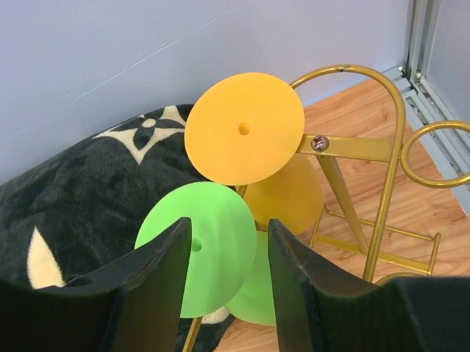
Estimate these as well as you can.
The side of the gripper that the pillow near (70, 215) is on is the left.
Depth-wise, along the approach, the pillow near (70, 215) lies in front of the fingers by 12.3 cm.
